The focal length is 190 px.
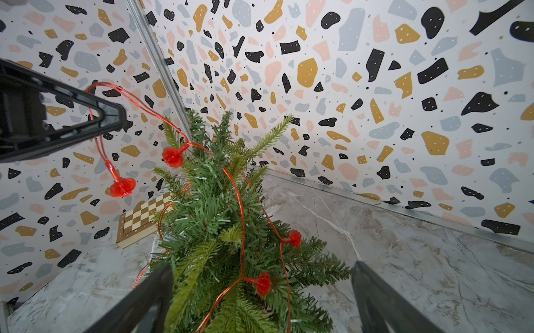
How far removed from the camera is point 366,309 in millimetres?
84

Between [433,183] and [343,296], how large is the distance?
1.095 ft

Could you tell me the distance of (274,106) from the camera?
0.584 meters

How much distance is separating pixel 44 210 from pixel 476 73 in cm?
108.1

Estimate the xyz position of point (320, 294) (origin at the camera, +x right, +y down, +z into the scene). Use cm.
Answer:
(12.1, 25.6, 39.7)

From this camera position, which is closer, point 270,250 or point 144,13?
point 270,250

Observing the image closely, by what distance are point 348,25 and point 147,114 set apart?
72.7 cm

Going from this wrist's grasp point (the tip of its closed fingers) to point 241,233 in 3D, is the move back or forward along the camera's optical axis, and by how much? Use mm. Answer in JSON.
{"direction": "forward", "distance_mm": 59}

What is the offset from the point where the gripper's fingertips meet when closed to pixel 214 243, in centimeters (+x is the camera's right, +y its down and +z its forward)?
(-4.4, 1.6, 7.4)

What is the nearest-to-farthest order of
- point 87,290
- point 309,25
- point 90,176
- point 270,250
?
point 270,250 → point 309,25 → point 87,290 → point 90,176

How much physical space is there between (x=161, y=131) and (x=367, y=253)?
0.832 metres

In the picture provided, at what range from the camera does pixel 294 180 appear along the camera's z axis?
0.678 meters

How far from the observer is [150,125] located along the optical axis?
757 mm

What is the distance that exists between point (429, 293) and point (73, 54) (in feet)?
3.441

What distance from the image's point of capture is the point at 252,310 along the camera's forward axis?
182 mm

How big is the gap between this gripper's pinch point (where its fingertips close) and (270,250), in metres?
0.116

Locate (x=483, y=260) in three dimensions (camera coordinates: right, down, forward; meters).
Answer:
(0.459, 0.185, 0.388)

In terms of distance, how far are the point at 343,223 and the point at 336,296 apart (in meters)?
0.173

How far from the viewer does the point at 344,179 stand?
0.593 m

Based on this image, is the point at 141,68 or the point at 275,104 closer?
the point at 275,104

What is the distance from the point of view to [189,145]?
19.1cm

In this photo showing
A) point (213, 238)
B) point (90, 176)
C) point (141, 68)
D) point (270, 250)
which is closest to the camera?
point (213, 238)

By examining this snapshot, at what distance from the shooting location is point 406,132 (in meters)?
0.428

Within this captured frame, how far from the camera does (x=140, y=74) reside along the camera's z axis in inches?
27.08

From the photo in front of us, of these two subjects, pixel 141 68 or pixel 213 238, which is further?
pixel 141 68

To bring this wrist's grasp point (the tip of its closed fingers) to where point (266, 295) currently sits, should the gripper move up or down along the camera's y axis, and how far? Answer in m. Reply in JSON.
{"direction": "down", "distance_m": 0.072}

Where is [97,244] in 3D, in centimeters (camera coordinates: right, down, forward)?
(-54.1, 24.1, 61.0)
